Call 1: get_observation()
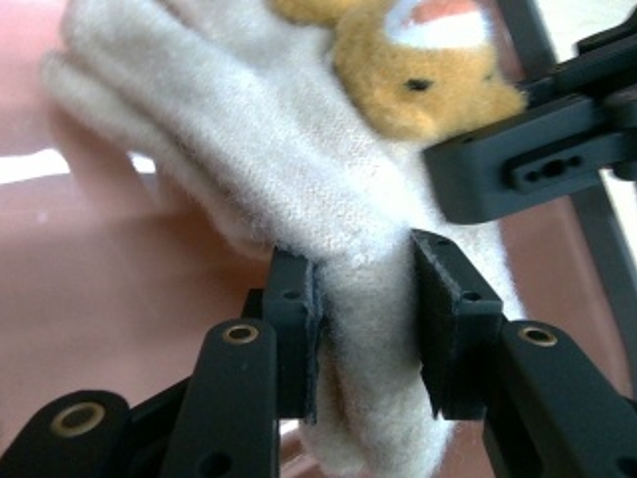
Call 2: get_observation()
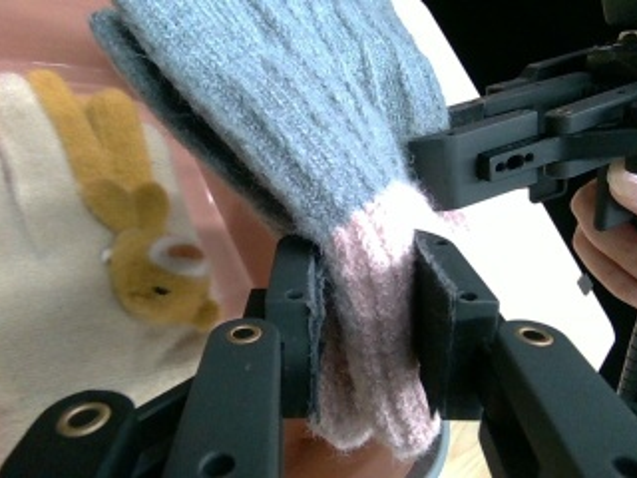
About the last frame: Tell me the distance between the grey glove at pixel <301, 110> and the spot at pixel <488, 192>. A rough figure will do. Around 0.07 m, point to point.
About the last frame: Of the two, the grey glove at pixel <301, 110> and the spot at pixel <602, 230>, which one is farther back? That's the spot at pixel <602, 230>.
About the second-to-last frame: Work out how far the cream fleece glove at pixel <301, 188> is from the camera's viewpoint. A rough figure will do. Roughly 0.09 m from the viewpoint.
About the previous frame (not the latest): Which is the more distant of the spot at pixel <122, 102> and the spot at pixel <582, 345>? It's the spot at pixel <582, 345>.
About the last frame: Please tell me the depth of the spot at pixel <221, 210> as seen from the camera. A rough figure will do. The spot at pixel <221, 210> sits about 0.26 m away.
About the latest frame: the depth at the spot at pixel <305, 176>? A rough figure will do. 0.09 m from the camera.
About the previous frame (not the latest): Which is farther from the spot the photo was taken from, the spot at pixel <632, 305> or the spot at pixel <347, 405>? The farther one is the spot at pixel <632, 305>.
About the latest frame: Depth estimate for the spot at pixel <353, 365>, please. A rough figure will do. 0.09 m.
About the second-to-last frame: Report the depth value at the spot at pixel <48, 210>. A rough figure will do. It's about 0.14 m away.
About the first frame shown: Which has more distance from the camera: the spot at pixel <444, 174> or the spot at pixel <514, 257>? It's the spot at pixel <514, 257>.
